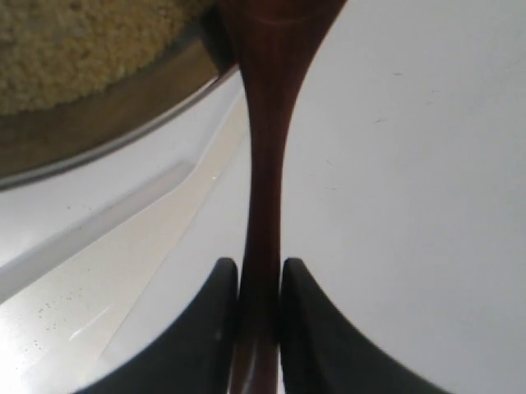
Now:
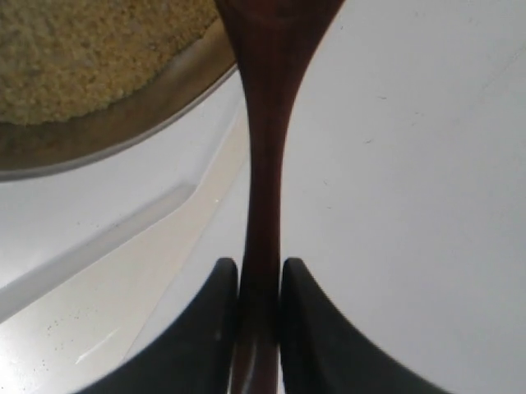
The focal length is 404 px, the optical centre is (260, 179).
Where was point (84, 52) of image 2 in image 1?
[73, 17]
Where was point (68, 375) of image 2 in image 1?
[61, 351]
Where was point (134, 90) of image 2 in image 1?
[138, 68]
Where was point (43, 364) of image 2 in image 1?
[34, 344]
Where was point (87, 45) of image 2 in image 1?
[78, 7]
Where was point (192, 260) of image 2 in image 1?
[188, 236]
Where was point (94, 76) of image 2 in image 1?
[87, 50]
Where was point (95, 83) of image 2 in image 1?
[89, 59]
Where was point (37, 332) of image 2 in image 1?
[27, 315]
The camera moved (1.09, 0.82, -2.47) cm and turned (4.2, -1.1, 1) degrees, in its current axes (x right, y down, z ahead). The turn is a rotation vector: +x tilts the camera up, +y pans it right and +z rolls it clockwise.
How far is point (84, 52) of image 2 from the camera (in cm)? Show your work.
Match in image 1: (73, 17)
Lens distortion: small
Without the rotation = (73, 17) rotated by (-4.2, 1.1, -1) degrees = (85, 55)
Disparity in y = 55 - 52 = 3 px, too small to triangulate
Estimated depth ≈ 10.4 cm
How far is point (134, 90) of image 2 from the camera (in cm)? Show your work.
Match in image 1: (138, 68)
Lens distortion: small
Without the rotation = (138, 68) rotated by (-4.2, 1.1, -1) degrees = (147, 102)
Disparity in x = 147 - 134 = 13 px
Pixels from centre = 147 - 260 = -113 px
Depth = (focal length × move right - pixels from centre × move ahead) / disparity = (404 × 1.09 - (-113) × (-2.47)) / 13 = (440.36 - 279.11) / 13 = 161.25 / 13 = 12.4 cm
